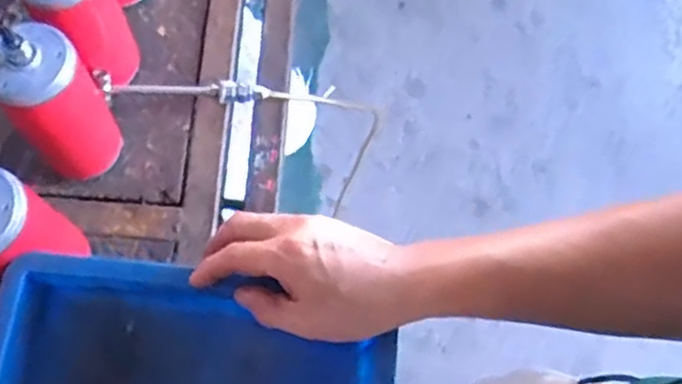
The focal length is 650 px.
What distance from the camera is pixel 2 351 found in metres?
0.48

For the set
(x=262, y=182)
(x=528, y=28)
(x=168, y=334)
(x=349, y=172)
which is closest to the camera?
(x=168, y=334)

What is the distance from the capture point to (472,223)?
61.10 inches

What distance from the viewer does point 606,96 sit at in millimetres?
1614

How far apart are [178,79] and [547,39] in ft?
3.97

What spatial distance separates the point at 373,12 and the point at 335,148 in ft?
1.25

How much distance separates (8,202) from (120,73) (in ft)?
0.72

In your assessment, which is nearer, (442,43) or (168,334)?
(168,334)

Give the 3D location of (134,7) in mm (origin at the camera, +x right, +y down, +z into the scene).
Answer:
(-236, -211, 719)

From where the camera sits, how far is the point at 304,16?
1.61 meters

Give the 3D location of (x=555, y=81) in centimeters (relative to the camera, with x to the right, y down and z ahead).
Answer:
(52.8, -27.7, 162.2)

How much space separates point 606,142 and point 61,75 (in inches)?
54.16

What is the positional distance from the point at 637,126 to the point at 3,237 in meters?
1.49

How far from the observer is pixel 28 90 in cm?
49.5

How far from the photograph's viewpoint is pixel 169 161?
0.67m

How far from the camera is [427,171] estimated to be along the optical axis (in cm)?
155.7

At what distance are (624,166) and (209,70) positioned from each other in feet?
3.88

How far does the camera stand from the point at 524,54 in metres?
1.63

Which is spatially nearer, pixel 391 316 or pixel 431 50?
pixel 391 316

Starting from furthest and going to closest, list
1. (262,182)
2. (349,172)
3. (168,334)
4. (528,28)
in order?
(528,28), (349,172), (262,182), (168,334)

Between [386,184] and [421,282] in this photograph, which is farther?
[386,184]

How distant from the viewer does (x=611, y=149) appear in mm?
1584

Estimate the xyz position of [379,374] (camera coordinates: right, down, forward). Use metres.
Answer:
(0.028, 0.134, 0.493)
